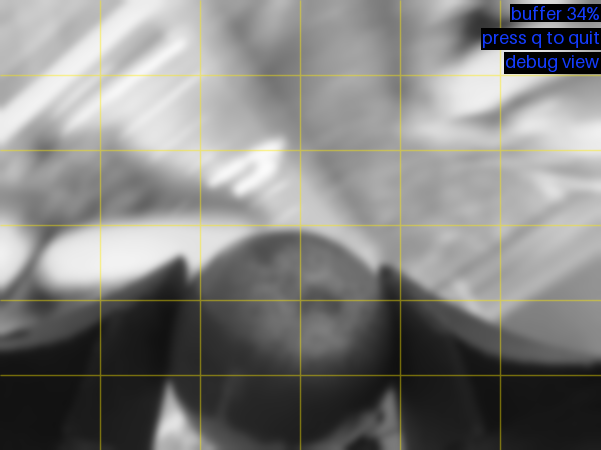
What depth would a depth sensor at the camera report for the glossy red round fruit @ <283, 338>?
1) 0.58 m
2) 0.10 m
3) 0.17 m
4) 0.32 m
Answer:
2
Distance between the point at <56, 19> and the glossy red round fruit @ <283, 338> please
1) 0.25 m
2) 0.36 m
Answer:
1
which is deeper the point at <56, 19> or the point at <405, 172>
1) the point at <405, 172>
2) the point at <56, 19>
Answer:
1
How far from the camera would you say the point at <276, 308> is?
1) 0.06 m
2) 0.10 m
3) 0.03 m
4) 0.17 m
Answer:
2
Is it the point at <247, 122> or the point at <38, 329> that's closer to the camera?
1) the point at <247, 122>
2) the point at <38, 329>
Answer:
2
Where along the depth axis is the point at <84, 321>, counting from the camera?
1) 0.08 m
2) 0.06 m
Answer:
1
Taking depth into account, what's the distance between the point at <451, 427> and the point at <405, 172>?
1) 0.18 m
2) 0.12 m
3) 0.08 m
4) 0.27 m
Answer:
4
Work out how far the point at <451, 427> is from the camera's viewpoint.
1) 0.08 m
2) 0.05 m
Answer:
1
